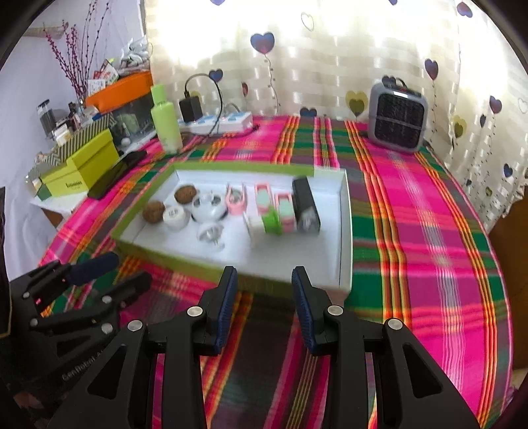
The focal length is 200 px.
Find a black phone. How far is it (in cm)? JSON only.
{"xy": [114, 175], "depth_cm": 34.3}
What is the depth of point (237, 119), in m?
0.415
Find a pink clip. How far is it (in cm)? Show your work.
Location: (235, 198)
Opposite edges: (225, 199), (247, 200)
Apparent span = √((247 - 225)² + (200 - 199)²) = 22 px
True span ≈ 2.5 cm
Distance from the camera = focal length · true span / apparent span = 200 · 2.5 / 22 = 22.7 cm
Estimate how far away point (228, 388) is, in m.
0.110
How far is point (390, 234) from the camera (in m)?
0.189
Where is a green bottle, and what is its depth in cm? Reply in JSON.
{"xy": [164, 114], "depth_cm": 32.2}
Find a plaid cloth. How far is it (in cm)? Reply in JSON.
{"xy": [426, 267], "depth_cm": 15.4}
